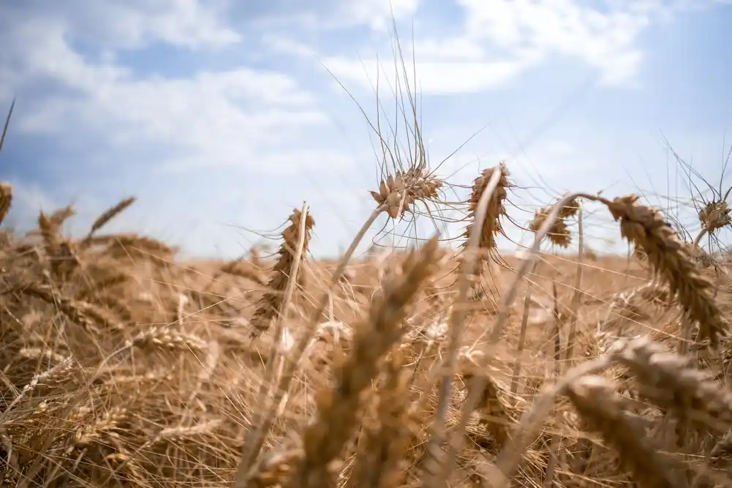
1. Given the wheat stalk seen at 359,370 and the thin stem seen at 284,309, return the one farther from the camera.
The thin stem.
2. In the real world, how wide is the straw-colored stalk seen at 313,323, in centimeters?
0.4cm.
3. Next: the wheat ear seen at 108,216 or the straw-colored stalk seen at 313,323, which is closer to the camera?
The straw-colored stalk.
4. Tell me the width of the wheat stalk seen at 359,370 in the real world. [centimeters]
1.3cm.
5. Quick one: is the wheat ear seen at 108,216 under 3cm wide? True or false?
True.
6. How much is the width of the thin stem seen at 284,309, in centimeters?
0.4cm.
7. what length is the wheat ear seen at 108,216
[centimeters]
8.4cm.
